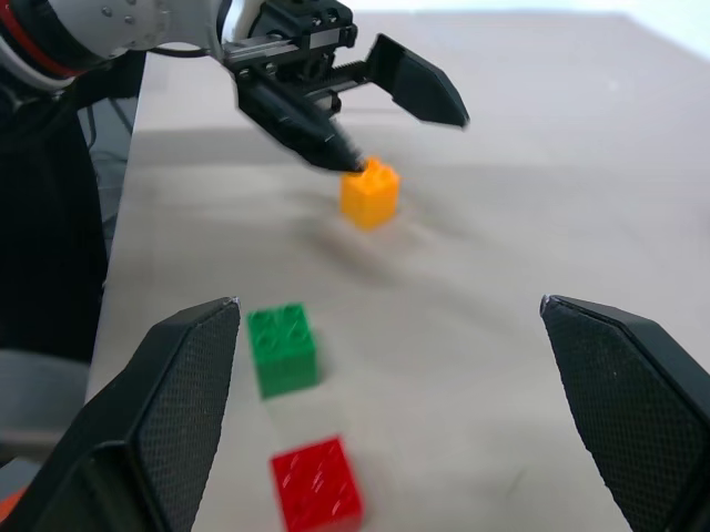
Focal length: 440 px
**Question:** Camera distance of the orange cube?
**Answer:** approx. 28.8 cm

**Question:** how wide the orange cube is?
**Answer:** approx. 4.0 cm

